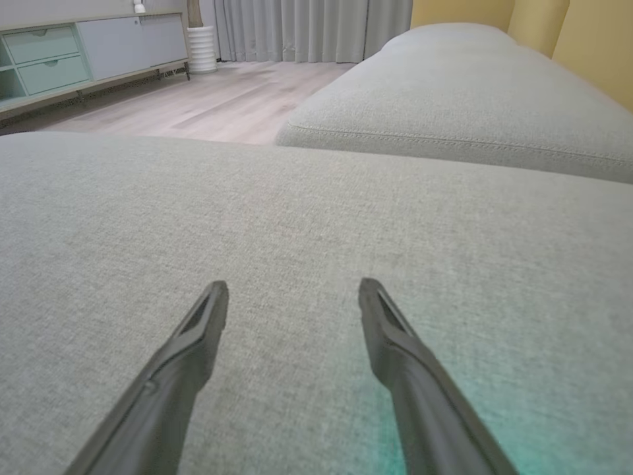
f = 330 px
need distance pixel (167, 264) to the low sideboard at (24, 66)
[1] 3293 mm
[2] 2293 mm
[2]

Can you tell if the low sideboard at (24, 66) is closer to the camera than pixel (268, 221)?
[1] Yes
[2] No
[2]

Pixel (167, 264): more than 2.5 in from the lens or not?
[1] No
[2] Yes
[2]

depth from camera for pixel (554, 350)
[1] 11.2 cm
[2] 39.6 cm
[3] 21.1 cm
[1]

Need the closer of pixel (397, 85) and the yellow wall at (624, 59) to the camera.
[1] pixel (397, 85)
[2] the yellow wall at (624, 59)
[1]

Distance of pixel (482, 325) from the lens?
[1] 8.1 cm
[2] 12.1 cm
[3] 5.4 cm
[2]

